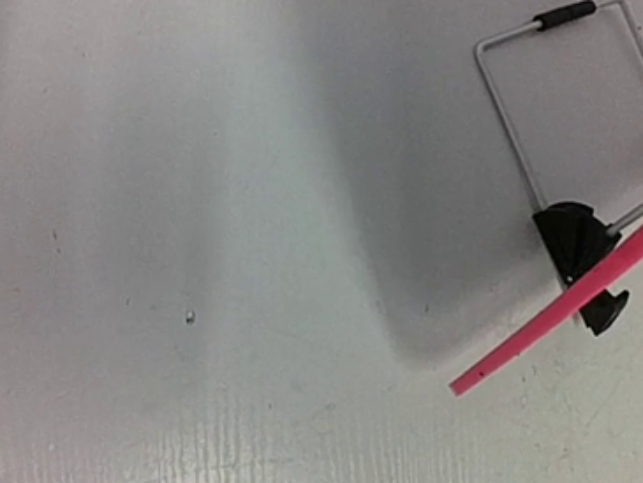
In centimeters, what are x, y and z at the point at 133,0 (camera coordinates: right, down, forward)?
(-8.4, -10.4, 24.1)

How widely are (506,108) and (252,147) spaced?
146 millimetres

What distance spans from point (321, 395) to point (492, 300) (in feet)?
0.333

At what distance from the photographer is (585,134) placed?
0.335 metres

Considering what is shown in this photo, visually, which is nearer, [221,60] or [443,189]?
[221,60]

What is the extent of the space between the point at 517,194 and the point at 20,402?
0.844ft

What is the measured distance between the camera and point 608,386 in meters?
0.318

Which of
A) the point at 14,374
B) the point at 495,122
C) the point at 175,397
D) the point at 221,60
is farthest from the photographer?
the point at 495,122

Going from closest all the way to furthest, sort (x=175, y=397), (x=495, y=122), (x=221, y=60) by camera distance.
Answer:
1. (x=175, y=397)
2. (x=221, y=60)
3. (x=495, y=122)

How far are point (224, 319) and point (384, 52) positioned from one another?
5.93 inches

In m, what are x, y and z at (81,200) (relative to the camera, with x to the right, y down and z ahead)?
(-0.095, -0.016, 0.225)

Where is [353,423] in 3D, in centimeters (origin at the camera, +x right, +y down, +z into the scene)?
(1.3, 8.0, 25.6)

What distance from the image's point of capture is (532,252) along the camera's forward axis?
0.307 metres

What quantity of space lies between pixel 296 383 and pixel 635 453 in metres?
0.228

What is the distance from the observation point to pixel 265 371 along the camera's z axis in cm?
24.5

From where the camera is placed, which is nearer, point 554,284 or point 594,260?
point 594,260

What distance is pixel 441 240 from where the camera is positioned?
28.5cm

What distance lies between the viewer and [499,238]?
0.981 ft

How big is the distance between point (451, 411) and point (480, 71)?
0.179m

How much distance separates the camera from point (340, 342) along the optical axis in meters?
0.259

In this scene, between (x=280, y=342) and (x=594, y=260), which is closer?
(x=280, y=342)

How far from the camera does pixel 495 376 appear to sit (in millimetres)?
287

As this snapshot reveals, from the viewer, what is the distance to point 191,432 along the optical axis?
9.04 inches
